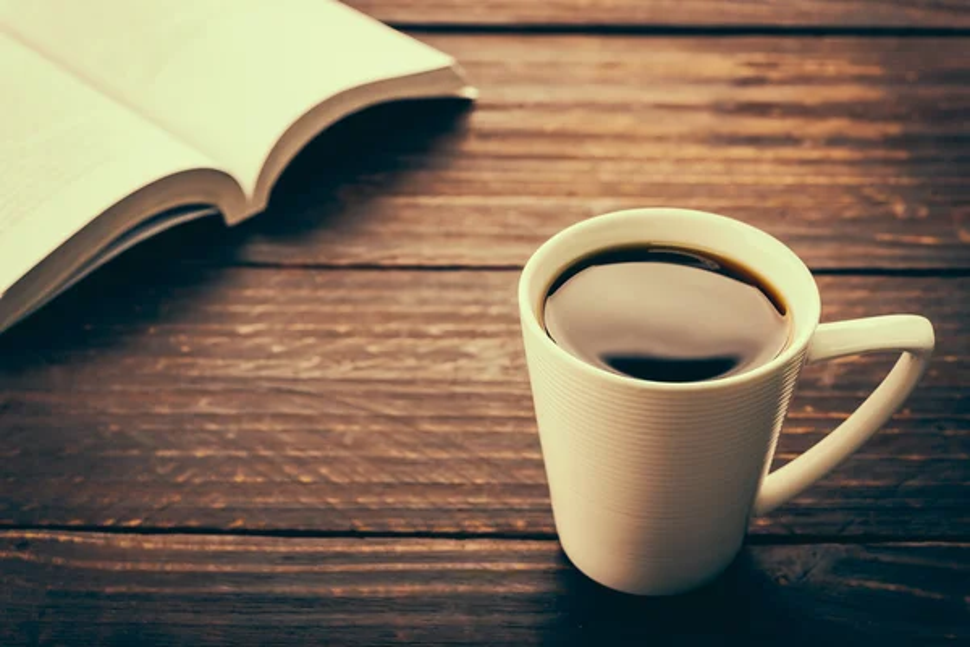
- Distance of the white ceramic mug from the lens? Give it in meters. Just the number.
= 0.427
- What depth does the camera see the cup handle at? Give it in meters. Just the number.
= 0.468
- how far away is the spot at (489,355) from the camera in this shot
Give it in meters. Just the number.
= 0.584
- I'd like to know which is nearer the camera: the black coffee or the cup rim.
= cup rim
- How far is the cup handle at (868,410) away from the white ceramic mug at (687,435)? Give it in meters. Just the number.
= 0.072
- Using depth, how far is the cup rim at (650,385) from the black coffee at (666,314)? Give it in meters. Just the number.
= 0.067
- Range to the spot at (75,466)? Give it in meters. Just the number.
= 0.542
